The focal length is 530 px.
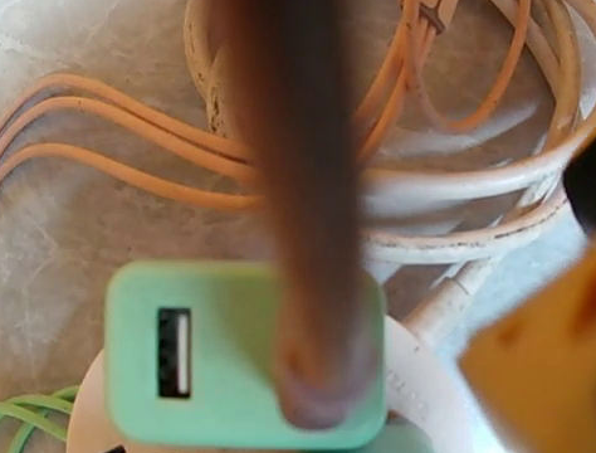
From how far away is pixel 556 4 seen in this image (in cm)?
14.9

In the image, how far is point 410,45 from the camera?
0.414 feet

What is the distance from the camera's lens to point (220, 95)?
0.152m

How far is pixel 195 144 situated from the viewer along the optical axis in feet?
0.498

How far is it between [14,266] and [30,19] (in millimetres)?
88

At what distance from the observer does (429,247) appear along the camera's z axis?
13.3 centimetres

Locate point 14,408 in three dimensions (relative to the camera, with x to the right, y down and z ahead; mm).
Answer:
(-92, 55, 142)

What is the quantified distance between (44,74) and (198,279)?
0.127 metres

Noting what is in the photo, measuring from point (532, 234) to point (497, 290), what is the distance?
21 millimetres

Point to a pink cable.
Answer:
(218, 146)

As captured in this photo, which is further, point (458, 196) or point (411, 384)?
point (458, 196)

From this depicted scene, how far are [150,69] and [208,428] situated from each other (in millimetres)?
121

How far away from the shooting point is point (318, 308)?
0.223ft

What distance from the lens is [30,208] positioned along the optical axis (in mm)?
153

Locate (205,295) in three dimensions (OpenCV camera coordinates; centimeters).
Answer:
(-1.3, 0.9, 7.2)

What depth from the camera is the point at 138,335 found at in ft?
0.233

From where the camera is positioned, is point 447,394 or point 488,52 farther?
point 488,52

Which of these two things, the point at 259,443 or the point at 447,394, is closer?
the point at 259,443
